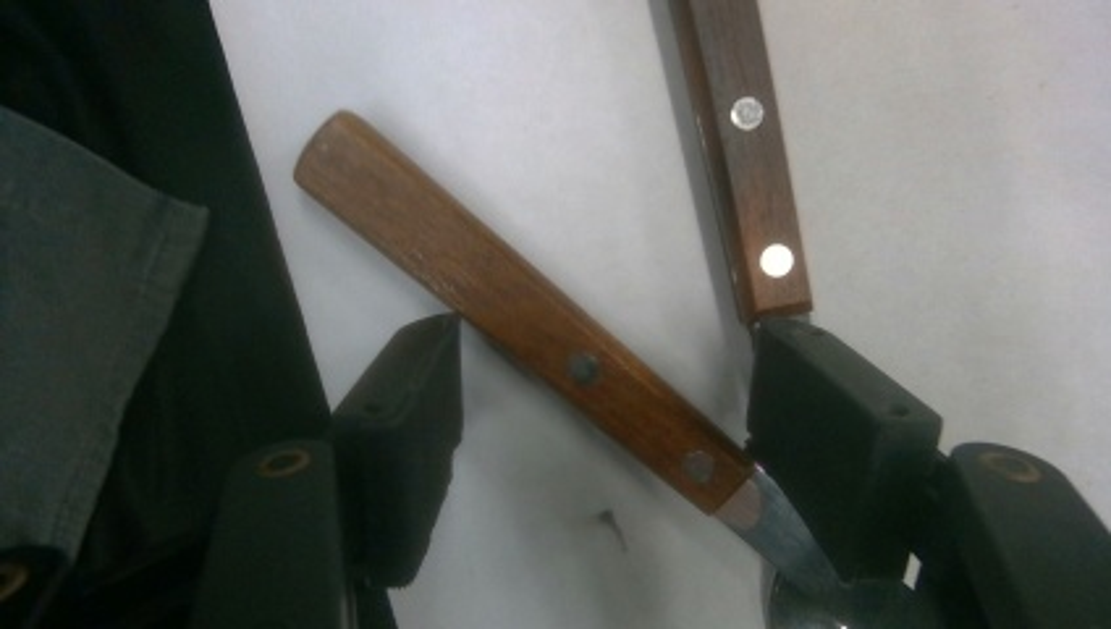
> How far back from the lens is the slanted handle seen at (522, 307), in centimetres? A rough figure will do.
10 centimetres.
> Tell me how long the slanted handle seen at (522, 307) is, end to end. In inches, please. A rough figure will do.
4 inches.
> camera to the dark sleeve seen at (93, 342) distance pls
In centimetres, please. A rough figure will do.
16 centimetres.
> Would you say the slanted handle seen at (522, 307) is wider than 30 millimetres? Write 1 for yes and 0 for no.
0
